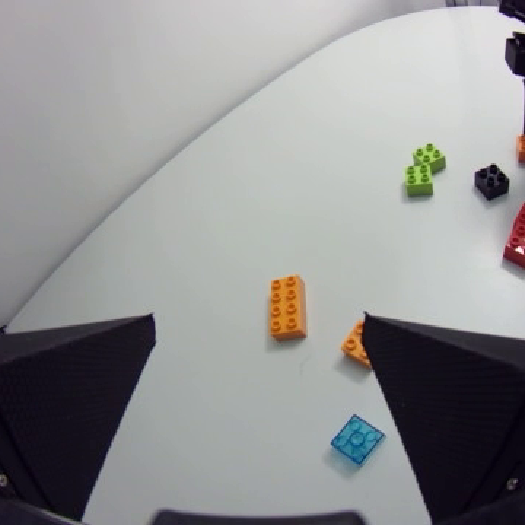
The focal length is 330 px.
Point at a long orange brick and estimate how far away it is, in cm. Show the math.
Pixel: (289, 305)
Opposite edges: (288, 276), (288, 340)
Span in the image = 340 - 276 = 64 px
True span ≈ 6.5 cm
Distance from the camera = focal length · true span / span in the image = 330 · 6.5 / 64 = 33.5 cm
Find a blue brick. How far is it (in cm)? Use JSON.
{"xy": [356, 439], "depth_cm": 21.3}
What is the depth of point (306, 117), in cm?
56.5
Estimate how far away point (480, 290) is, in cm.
25.2
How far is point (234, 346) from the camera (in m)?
0.342
